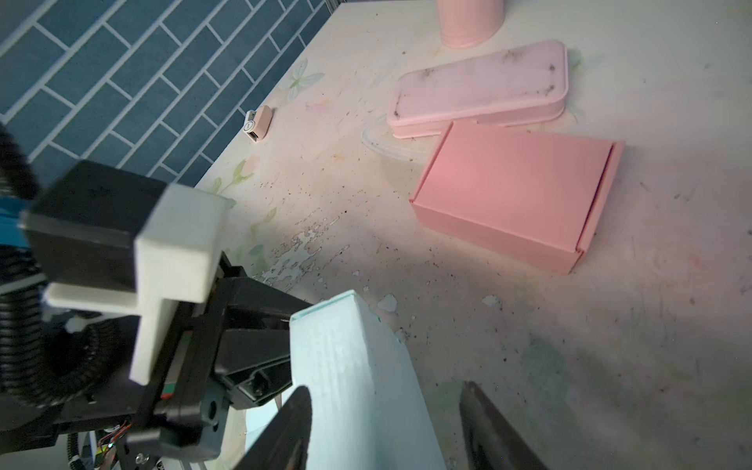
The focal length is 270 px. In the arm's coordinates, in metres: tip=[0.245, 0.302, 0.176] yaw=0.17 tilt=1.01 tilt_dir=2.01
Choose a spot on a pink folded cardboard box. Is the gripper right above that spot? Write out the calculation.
Pink folded cardboard box: pixel (512, 195)
Where the gripper would land: (453, 396)
Offset right in the picture ~ 0.078 m
Offset up in the picture ~ 0.146 m
Picture right, in the arm's axes = (cos(yaw), sin(yaw)) = (cos(0.17), sin(0.17)) = (0.986, 0.169)
Picture up, in the arm's axes = (-sin(yaw), cos(yaw)) = (-0.169, 0.986)
Move = offset right * picture right + offset up * picture up = 0.078 * (0.986, 0.169) + 0.146 * (-0.169, 0.986) = (0.052, 0.157) m
Goal = tip + move = (0.245, 0.302) + (0.052, 0.157) = (0.297, 0.459) m
Distance to move = sqrt(0.052**2 + 0.157**2) = 0.165 m
Lined up (within 0.02 m)? 0.165 >= 0.02, so no
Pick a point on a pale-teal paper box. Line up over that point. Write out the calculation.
Pale-teal paper box: pixel (346, 366)
Where the gripper would land: (453, 396)
Offset right in the picture ~ -0.024 m
Offset up in the picture ~ 0.011 m
Picture right, in the arm's axes = (cos(yaw), sin(yaw)) = (cos(0.17), sin(0.17)) = (0.986, 0.169)
Picture up, in the arm's axes = (-sin(yaw), cos(yaw)) = (-0.169, 0.986)
Move = offset right * picture right + offset up * picture up = -0.024 * (0.986, 0.169) + 0.011 * (-0.169, 0.986) = (-0.026, 0.007) m
Goal = tip + move = (0.245, 0.302) + (-0.026, 0.007) = (0.219, 0.309) m
Distance to move = sqrt((-0.026)**2 + 0.007**2) = 0.027 m
Lined up before the move (within 0.02 m)? 0.027 >= 0.02, so no
